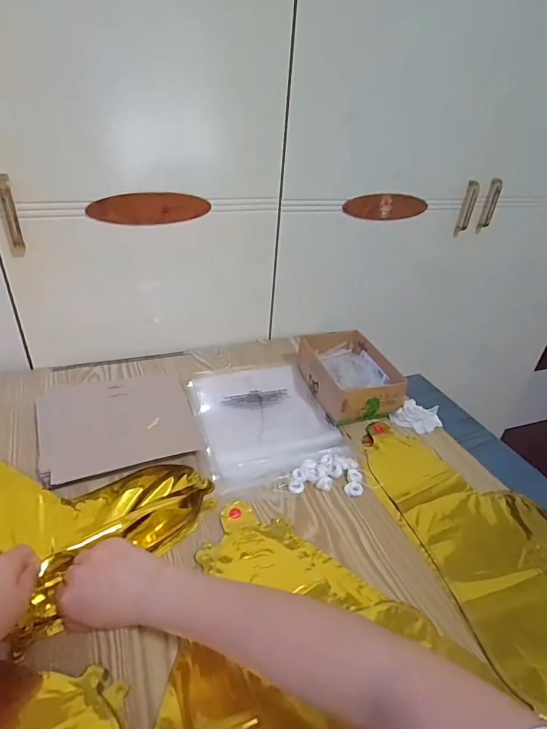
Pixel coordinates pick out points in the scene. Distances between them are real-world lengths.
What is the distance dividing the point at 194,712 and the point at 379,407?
472 mm

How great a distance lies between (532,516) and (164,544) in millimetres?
495

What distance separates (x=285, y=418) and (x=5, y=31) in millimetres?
659

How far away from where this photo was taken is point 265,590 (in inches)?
13.31

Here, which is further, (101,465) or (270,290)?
(270,290)

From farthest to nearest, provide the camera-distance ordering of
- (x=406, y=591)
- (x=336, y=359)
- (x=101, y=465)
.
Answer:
(x=336, y=359)
(x=101, y=465)
(x=406, y=591)

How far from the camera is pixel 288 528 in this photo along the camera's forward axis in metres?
0.522

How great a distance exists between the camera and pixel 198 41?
23.83 inches

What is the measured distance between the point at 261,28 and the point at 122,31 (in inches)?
7.71

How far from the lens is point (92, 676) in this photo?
14.78 inches

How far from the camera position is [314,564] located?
48.8 centimetres

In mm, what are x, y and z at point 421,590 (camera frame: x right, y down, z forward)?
(168, 256, 475)

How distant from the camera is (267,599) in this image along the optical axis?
33.3cm

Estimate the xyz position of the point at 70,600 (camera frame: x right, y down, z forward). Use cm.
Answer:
(-18.3, 21.3, 37.8)

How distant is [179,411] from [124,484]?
0.144 meters

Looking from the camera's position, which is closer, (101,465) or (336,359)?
(101,465)

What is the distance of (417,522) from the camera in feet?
1.813

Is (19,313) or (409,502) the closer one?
(409,502)

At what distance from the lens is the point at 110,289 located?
731 millimetres

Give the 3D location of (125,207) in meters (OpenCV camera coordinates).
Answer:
(-0.238, -0.252, 0.675)

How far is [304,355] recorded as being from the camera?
0.780 m

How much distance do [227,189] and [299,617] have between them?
25.41 inches

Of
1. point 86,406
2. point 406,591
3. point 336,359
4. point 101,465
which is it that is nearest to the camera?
point 406,591
